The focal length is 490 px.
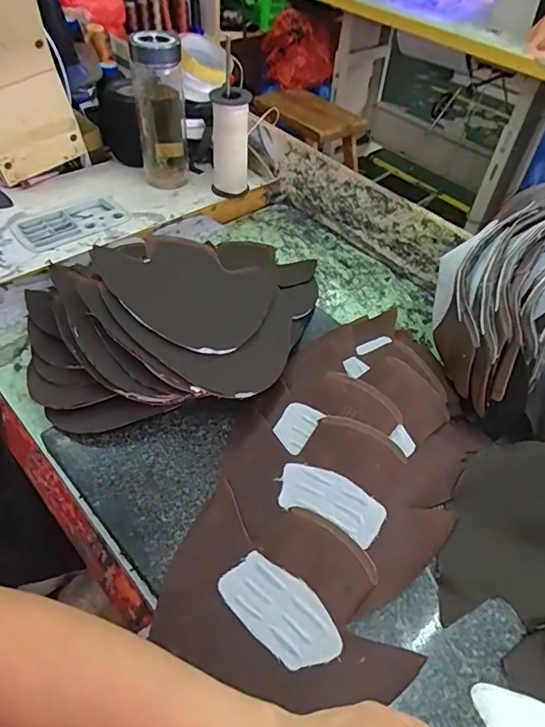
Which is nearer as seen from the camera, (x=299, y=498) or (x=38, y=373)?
(x=299, y=498)

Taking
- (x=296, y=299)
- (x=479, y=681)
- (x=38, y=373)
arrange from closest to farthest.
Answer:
(x=479, y=681)
(x=38, y=373)
(x=296, y=299)

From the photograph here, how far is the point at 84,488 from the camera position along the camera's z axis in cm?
42.7

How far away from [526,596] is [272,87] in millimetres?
1803

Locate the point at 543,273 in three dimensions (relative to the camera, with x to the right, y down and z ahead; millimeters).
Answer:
(274, -90, 496)

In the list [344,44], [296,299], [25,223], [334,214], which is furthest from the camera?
[344,44]

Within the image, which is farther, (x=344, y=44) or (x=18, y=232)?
(x=344, y=44)

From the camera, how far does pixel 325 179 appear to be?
730 millimetres

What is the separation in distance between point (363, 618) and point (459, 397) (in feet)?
0.809

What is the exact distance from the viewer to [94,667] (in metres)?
0.288

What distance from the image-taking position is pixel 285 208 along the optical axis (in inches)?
31.82

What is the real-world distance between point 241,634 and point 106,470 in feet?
0.594

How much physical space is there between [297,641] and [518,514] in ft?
0.715

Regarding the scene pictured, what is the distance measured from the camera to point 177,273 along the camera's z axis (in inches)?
21.27

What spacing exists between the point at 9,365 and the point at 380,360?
1.330 feet

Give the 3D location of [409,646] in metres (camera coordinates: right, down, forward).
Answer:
(0.102, 0.211, 0.366)

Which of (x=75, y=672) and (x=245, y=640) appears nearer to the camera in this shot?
(x=75, y=672)

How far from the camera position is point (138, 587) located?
40.8cm

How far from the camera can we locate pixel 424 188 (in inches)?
77.88

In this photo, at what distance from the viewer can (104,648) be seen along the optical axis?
0.971 feet

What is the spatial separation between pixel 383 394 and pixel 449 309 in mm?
129

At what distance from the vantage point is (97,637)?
11.81 inches

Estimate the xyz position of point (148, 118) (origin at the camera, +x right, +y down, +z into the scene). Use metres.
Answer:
(-0.181, -0.358, 0.719)
